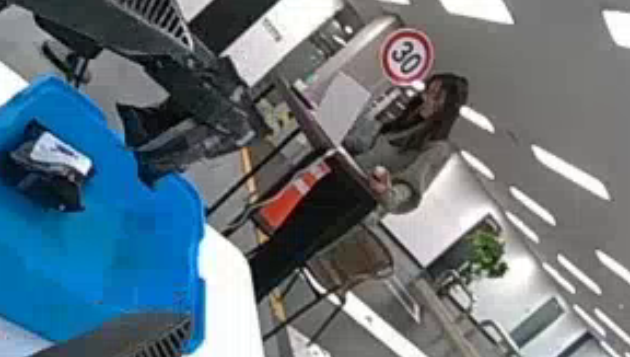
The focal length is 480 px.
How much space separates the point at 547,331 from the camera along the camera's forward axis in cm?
688.7

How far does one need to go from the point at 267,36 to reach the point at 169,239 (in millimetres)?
6682

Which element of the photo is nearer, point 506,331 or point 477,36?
point 477,36

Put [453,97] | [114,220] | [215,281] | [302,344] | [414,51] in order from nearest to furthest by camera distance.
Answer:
[114,220]
[215,281]
[453,97]
[302,344]
[414,51]

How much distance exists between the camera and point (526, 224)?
6942 millimetres

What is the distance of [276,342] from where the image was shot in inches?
100.57

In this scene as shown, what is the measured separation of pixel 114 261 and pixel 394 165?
166.9 centimetres

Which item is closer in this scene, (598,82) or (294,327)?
(294,327)

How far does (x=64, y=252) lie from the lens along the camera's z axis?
50.1 cm

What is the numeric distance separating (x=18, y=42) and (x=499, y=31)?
3.501m

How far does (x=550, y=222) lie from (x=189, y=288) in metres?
6.564

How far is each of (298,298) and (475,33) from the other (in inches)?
117.18

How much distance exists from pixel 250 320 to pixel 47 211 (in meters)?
0.314

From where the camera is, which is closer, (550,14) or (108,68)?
(550,14)

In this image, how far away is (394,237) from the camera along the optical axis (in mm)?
7324

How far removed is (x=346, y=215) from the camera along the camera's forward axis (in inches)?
82.72

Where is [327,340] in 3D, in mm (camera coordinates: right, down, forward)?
(86, 1080, 3168)

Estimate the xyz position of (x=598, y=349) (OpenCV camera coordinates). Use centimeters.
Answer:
(424.8, 256.9, 669.0)

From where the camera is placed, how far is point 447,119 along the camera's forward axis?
2091 mm

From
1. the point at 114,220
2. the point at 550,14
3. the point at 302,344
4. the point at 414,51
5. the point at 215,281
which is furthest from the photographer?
the point at 414,51

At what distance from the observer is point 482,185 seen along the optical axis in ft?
23.883

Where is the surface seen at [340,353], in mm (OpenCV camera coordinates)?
(174, 1178, 3185)

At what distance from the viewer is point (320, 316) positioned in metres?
3.403
